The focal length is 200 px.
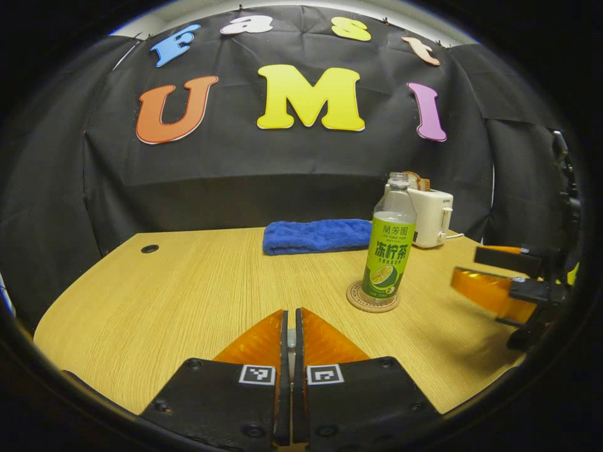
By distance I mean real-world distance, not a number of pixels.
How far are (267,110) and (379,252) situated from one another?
1.808 feet

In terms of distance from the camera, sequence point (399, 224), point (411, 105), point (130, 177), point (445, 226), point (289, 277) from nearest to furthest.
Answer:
point (399, 224) → point (289, 277) → point (445, 226) → point (130, 177) → point (411, 105)

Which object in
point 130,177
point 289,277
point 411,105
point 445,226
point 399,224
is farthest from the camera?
point 411,105

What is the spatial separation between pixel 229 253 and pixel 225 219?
189mm

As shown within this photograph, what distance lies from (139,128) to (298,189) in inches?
23.41

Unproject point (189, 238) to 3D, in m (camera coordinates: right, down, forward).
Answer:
(-0.313, 0.040, 0.499)

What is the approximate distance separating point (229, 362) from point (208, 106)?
2.255ft

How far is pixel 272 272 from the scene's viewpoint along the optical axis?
0.35 meters

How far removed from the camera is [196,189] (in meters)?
0.53

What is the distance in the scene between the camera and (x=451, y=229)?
2.152ft

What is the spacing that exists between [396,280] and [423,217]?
0.845 feet

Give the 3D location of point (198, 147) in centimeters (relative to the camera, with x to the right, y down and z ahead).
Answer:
(-30.3, -27.0, 49.8)

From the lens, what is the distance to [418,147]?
58.8 cm

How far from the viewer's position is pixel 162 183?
494 millimetres

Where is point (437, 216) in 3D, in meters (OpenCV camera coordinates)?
(0.323, -0.028, 0.397)

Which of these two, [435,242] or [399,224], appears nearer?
[399,224]

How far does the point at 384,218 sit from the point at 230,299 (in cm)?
24.9

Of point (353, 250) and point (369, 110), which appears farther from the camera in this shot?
point (369, 110)

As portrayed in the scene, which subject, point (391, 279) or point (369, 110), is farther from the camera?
point (369, 110)

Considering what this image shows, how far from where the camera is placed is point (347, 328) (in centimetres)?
21.5

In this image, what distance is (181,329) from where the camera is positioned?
190 millimetres

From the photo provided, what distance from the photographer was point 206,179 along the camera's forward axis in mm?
528

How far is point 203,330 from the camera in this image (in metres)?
0.20
